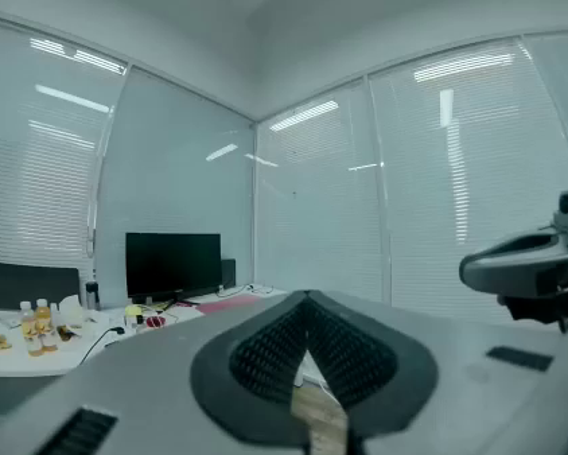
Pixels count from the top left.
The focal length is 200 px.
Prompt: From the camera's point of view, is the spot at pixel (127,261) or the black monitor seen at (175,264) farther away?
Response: The black monitor seen at (175,264) is more distant.

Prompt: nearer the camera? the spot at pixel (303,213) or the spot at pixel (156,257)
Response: The nearer one is the spot at pixel (156,257).

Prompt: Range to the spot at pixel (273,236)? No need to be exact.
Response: 1.7m, roughly.

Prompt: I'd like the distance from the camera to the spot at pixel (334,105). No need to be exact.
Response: The depth is 1.4m.

